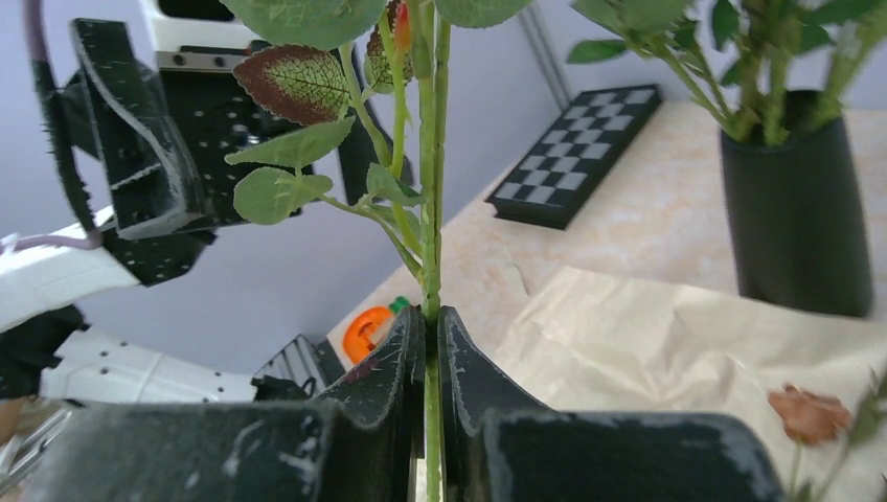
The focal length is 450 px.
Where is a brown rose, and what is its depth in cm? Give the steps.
Position in the image: (814, 415)
Edge pixels: (800, 442), (813, 393)
Span in pixels = sqrt((813 - 800)**2 + (442 - 393)**2) = 51 px
True span ~ 3.8 cm
Distance = focal length * true span / span in pixels = 450 * 3.8 / 51 = 33.5 cm
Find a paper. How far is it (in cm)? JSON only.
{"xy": [620, 344], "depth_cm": 47.2}
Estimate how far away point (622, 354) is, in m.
0.467
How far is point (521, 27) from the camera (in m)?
0.878
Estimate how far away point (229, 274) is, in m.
0.767
